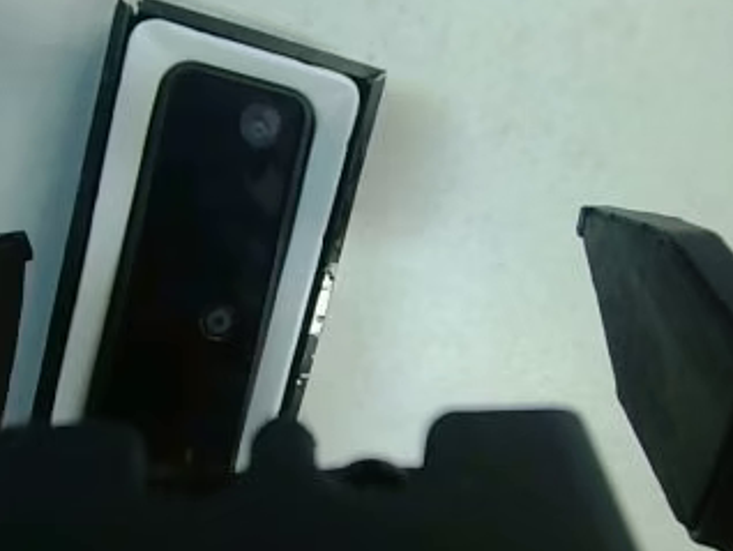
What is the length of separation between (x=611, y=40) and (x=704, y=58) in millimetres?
25

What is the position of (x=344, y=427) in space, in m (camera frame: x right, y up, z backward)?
(-0.005, -0.036, -0.164)

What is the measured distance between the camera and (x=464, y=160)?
0.157 meters

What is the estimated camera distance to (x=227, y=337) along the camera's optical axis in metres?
0.128

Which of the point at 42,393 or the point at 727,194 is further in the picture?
the point at 727,194

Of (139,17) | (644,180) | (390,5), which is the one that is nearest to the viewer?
(139,17)

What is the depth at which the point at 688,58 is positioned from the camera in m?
0.167

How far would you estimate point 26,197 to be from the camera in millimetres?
132

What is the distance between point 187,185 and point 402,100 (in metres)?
0.054

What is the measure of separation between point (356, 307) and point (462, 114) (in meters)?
0.050

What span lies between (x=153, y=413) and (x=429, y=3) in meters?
0.102

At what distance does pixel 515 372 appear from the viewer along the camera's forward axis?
173mm

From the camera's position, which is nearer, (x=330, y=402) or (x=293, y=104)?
(x=293, y=104)

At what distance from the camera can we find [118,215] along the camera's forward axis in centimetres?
11.8

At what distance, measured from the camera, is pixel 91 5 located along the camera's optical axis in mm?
128

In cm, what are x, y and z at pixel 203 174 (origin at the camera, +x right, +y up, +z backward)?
(-2.9, 1.8, -12.1)

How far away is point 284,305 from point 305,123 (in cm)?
3.4

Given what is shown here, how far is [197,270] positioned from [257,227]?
14 millimetres

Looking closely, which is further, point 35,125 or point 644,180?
point 644,180

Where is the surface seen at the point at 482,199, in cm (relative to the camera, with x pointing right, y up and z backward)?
(2.7, 1.8, -16.1)

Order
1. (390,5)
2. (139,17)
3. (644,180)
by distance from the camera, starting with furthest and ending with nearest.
(644,180) → (390,5) → (139,17)

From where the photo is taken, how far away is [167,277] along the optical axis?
123 mm

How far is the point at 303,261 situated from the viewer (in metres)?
0.128
